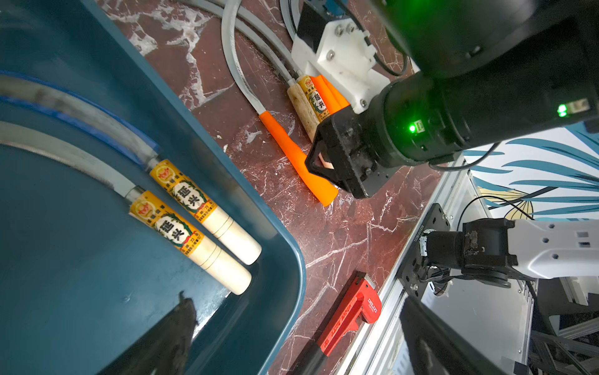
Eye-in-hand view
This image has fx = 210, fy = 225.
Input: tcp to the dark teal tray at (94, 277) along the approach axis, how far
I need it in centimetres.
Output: 5.9 centimetres
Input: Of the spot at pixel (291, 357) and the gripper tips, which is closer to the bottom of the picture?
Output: the spot at pixel (291, 357)
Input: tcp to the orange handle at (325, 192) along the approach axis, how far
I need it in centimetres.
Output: 19.8 centimetres
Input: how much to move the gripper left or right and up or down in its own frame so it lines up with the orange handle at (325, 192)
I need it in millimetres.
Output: right 39 millimetres, down 51 millimetres
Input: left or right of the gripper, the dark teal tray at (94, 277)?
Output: left
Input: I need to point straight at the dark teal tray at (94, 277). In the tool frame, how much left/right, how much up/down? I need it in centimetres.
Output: left 16.6 centimetres, down 5.1 centimetres
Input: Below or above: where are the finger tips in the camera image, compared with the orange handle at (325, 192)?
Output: below
